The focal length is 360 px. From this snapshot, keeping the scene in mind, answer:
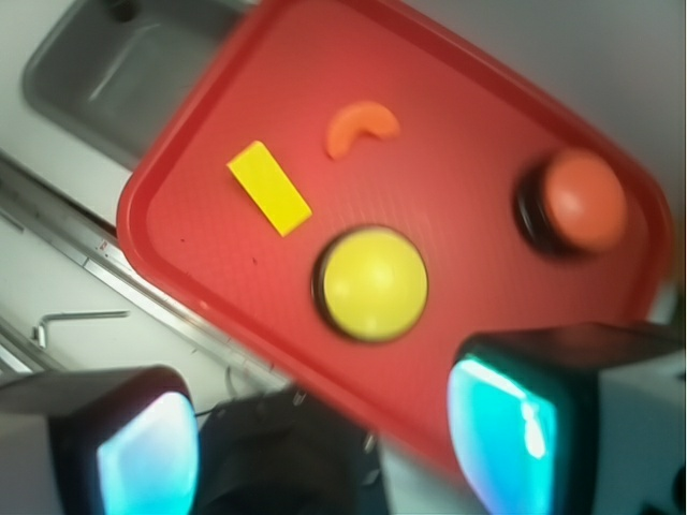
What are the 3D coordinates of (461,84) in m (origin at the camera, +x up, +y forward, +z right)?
(0.150, 0.289, 0.113)

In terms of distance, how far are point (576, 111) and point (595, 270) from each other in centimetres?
14.1

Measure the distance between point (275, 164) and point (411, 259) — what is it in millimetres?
117

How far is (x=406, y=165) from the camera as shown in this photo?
280 mm

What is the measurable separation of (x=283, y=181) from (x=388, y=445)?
211 mm

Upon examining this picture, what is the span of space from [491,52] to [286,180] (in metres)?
0.216

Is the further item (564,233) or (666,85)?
(666,85)

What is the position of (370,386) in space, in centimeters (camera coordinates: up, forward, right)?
(-9.3, 26.3, 3.3)

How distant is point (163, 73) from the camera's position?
28.7 centimetres

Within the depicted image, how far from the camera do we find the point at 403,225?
10.84 inches

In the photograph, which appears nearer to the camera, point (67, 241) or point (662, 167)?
point (67, 241)

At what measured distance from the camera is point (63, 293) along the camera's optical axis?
0.873ft

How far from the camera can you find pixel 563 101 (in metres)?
0.294

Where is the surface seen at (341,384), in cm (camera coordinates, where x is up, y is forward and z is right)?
(-8.9, 25.8, 1.1)

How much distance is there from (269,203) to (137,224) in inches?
3.94

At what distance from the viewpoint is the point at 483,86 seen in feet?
0.948

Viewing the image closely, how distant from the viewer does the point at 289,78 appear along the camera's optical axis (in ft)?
0.924

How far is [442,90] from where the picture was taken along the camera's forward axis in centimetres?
28.8

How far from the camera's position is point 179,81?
28.7 cm

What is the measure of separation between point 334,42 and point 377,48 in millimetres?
36
